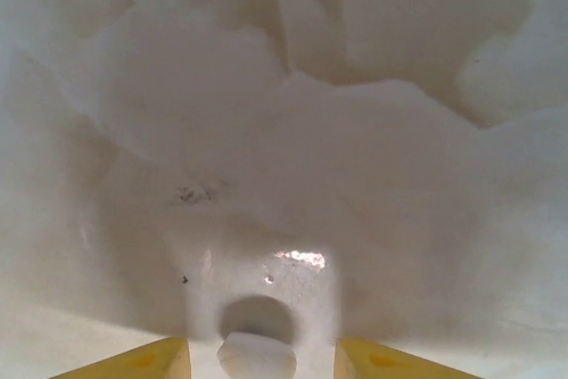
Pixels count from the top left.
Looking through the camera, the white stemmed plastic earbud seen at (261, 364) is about 94 mm away.
